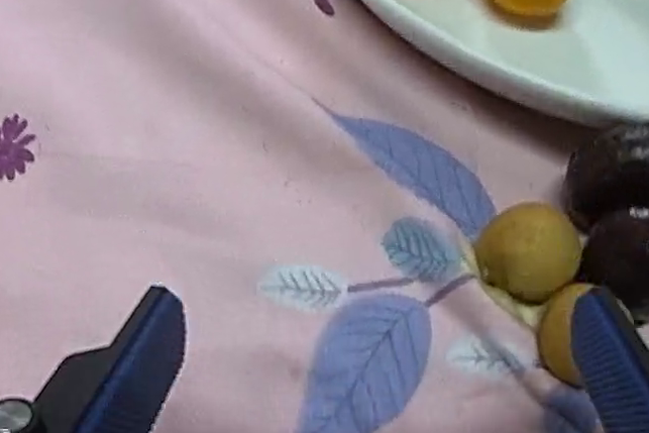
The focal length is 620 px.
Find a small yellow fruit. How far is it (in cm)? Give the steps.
Pixel: (529, 251)
Edges: (488, 283), (570, 221)
Size in the image = sqrt((570 - 488)**2 + (283 - 221)**2) = 103 px
True size ~ 2.8 cm
Distance from the camera = focal length * true size / size in the image = 620 * 2.8 / 103 = 16.9 cm
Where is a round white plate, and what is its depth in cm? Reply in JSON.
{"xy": [619, 55], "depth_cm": 23.0}
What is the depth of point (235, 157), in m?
0.19
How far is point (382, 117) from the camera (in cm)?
20.7
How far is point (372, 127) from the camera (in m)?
0.20
